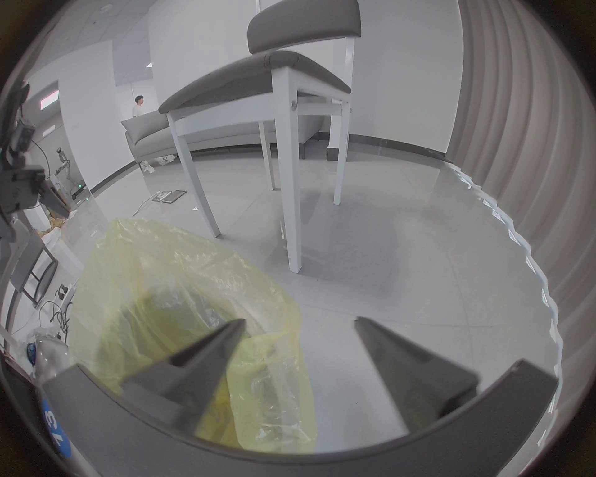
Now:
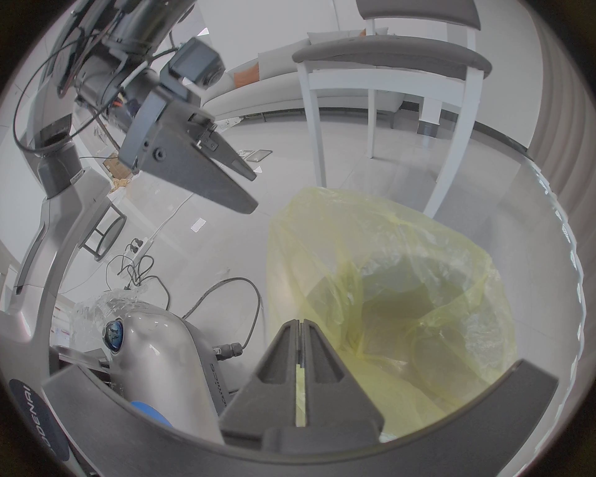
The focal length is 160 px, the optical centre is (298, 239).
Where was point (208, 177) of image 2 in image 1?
moved
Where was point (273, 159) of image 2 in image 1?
[185, 199]
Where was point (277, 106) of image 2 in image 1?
[199, 146]
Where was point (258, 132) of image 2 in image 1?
[181, 172]
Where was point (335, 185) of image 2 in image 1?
[230, 221]
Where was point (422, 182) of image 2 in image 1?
[318, 205]
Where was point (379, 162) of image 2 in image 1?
[278, 193]
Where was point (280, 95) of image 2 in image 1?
[200, 134]
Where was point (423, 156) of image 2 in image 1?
[325, 181]
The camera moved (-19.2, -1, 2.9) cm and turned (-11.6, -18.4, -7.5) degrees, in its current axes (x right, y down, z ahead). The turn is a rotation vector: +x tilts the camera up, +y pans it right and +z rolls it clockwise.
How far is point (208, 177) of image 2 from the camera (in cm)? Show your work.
Match in image 1: it moved, so can't triangulate
Depth ≈ 7.7 cm
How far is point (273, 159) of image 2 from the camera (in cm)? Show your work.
Match in image 1: (185, 199)
Lens distortion: too large to triangulate
Depth ≈ 83.3 cm
